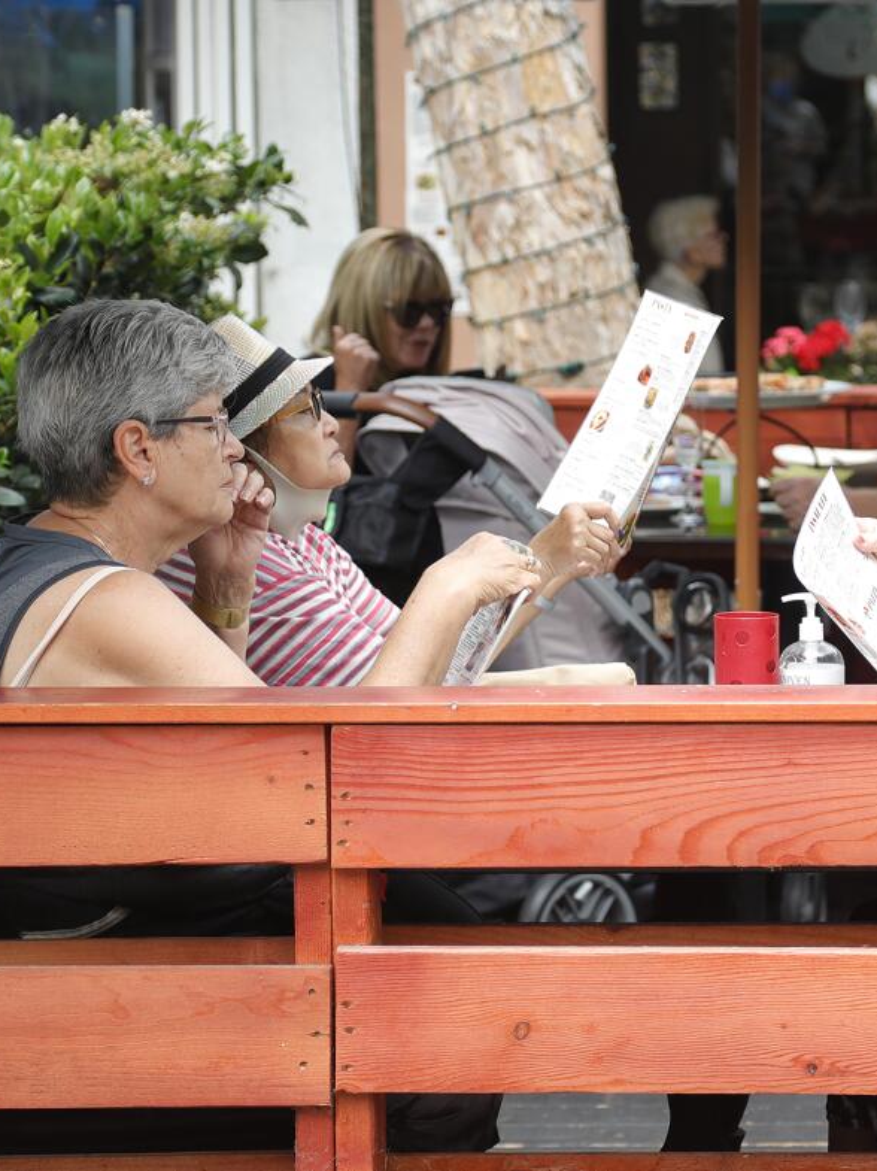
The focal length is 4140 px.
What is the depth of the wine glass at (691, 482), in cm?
1135.2
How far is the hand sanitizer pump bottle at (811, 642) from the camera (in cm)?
595.7
